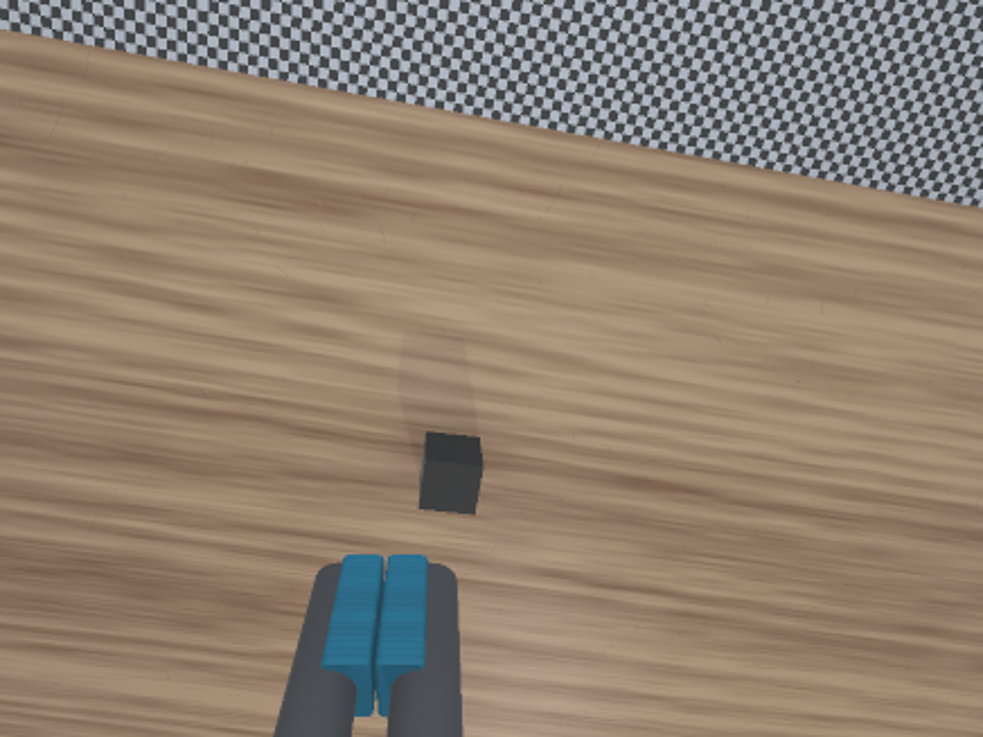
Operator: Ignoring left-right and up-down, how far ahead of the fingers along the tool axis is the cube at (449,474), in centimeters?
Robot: The cube at (449,474): 13.4 centimeters.
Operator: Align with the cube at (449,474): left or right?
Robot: I'd say right.
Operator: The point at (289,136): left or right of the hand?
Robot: left
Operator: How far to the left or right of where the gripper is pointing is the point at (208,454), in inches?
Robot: That's 4.2 inches left.
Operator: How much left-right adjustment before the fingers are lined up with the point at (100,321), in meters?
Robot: 0.145 meters left, more or less.
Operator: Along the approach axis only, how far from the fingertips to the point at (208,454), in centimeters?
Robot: Estimated 16.0 centimeters.
